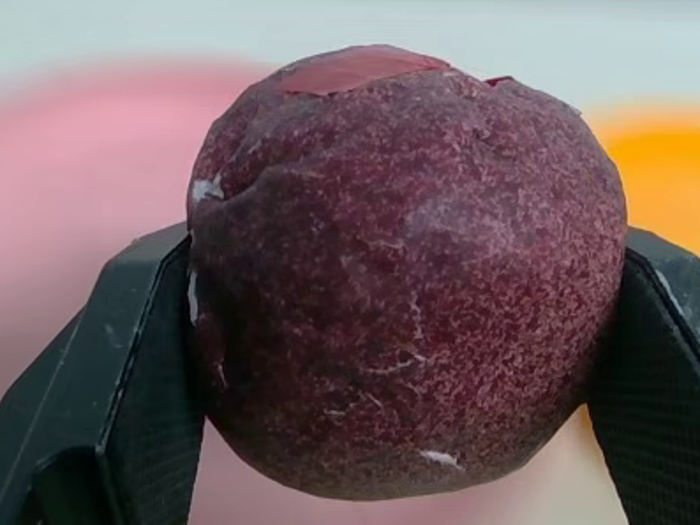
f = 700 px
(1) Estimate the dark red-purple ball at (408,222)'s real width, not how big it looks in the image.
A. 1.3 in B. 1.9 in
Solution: B. 1.9 in
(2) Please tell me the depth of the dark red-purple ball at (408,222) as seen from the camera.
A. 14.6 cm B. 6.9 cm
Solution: B. 6.9 cm
